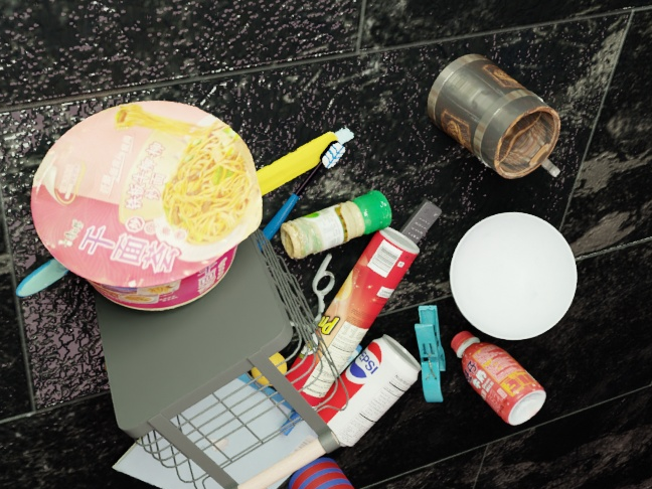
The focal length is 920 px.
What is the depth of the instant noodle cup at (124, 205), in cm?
75.6
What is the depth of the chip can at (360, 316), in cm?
101.0
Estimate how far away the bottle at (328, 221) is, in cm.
93.5
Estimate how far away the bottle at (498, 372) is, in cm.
115.5
